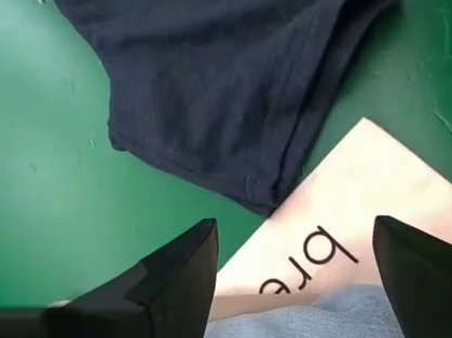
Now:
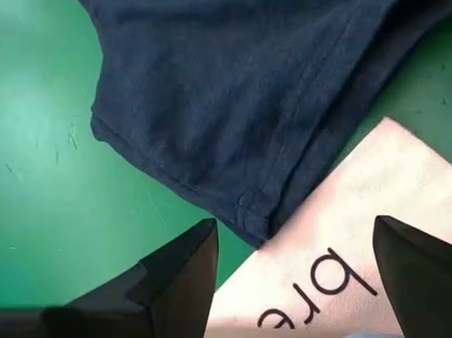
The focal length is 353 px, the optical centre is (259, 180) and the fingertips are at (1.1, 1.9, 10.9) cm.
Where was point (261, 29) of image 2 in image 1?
[243, 38]
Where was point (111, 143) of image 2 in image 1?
[130, 150]
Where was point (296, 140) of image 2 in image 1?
[284, 122]
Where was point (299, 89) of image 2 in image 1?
[281, 80]
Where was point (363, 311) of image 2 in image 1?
[346, 277]
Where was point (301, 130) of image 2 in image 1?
[288, 113]
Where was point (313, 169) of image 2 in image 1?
[302, 146]
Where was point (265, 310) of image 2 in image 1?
[266, 280]
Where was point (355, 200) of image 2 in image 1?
[341, 185]
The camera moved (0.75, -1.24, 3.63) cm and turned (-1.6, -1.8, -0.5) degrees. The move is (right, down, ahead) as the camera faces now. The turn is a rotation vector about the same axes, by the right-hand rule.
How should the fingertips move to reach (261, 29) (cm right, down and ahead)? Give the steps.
In image 1: (243, 38)
Lens distortion: small
Without the rotation = (243, 38) rotated by (1.6, 1.8, 0.5) degrees = (255, 26)
Shift in x = 255 - 261 = -6 px, too small to triangulate
Depth: about 20.7 cm
Right of the camera = (x - centre x) * depth / focal length = (261 - 259) * 20.7 / 353 = 0.1 cm
Down from the camera = (y - centre y) * depth / focal length = (29 - 180) * 20.7 / 353 = -8.9 cm
From the fingertips = (right, down, depth) - fingertips = (0.1, -8.9, 20.7) - (1.1, 1.9, 10.9) = (-1.0, -10.8, 9.8) cm
Would closing now pinch that exact spot? no
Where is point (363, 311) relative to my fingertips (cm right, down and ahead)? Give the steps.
In image 1: (346, 277)
Lens distortion: small
Without the rotation = (346, 277) rotated by (1.6, 1.8, 0.5) degrees = (356, 268)
Shift in y = 268 - 311 = -43 px
Pixels from centre = 268 - 180 = 88 px
Depth = (focal length * move down - pixels from centre * move ahead) / shift = (353 * (-1.24) - 88 * 3.63) / (-43) = (-437.72 - 319.44) / (-43) = -757.16 / (-43) = 17.6 cm
Right of the camera = (x - centre x) * depth / focal length = (363 - 259) * 17.6 / 353 = 5.2 cm
Down from the camera = (y - centre y) * depth / focal length = (311 - 180) * 17.6 / 353 = 6.5 cm
From the fingertips = (right, down, depth) - fingertips = (5.2, 6.5, 17.6) - (1.1, 1.9, 10.9) = (4.1, 4.6, 6.7) cm
Would closing now pinch that exact spot? no
